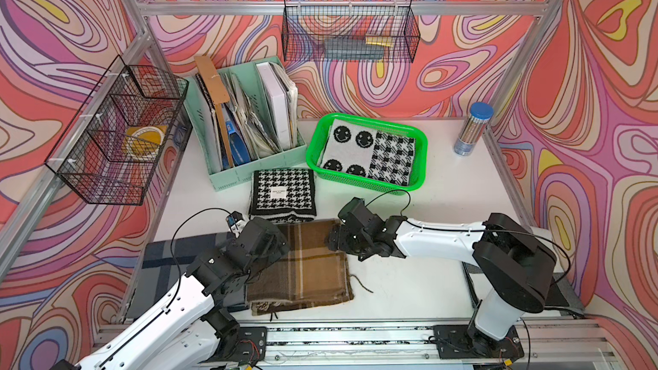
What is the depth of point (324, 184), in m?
1.034
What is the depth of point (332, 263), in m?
0.837
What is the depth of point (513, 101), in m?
1.108
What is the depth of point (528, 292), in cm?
44.8
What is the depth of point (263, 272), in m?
0.703
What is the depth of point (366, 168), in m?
1.016
